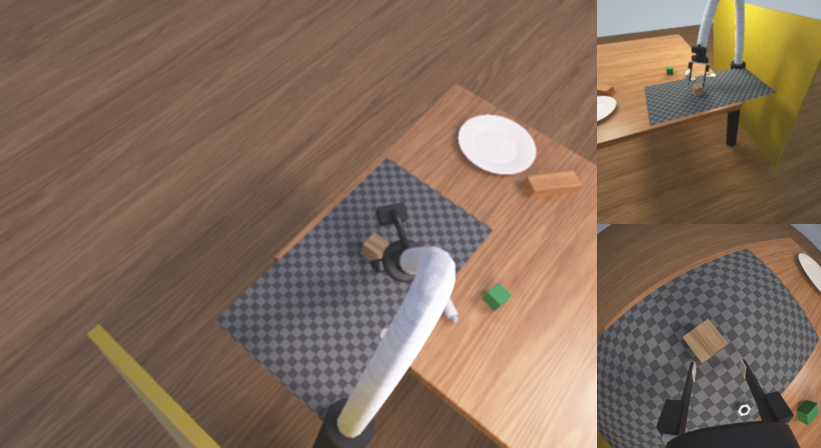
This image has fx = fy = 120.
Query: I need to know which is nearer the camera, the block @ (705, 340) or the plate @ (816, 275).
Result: block
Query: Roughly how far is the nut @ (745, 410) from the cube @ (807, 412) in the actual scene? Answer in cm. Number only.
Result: 13.8
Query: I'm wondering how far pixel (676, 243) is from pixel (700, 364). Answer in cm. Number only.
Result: 161.3
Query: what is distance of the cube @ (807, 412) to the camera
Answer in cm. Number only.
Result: 13.6
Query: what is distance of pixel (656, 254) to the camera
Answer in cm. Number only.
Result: 108.0
